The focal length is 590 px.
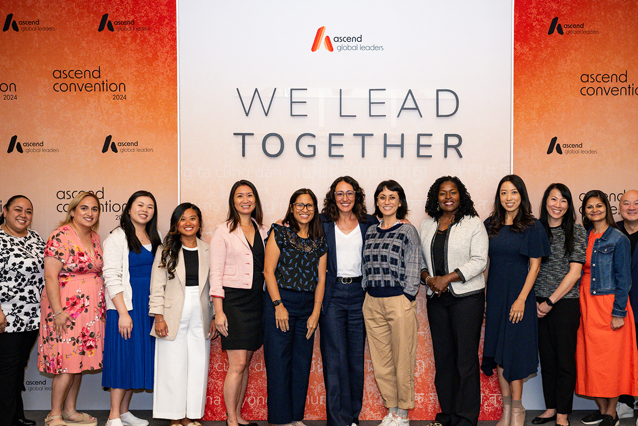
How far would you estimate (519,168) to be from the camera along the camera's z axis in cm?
477

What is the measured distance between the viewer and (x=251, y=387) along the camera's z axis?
15.3 feet

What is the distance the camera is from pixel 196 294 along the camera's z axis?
13.8 ft

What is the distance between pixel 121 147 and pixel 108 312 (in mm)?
1430

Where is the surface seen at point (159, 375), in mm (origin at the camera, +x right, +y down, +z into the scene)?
(-1130, 1157, 4226)

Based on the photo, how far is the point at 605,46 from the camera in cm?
479

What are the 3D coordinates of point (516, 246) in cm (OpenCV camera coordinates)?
(140, 23, 407)

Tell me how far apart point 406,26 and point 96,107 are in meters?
2.64

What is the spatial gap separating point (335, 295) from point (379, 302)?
12.3 inches

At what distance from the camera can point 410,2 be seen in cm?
479

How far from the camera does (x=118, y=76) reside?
4.99 m

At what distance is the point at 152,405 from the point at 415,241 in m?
2.51

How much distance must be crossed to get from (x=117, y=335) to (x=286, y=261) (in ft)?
4.37

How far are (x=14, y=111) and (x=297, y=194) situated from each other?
2.61 meters

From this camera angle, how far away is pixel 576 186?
15.7 ft

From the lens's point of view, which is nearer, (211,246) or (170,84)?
(211,246)

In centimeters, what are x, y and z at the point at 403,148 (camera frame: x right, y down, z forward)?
(69, -53, 478)

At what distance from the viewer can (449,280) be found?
402cm

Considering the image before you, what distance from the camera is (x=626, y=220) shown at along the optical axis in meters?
4.37
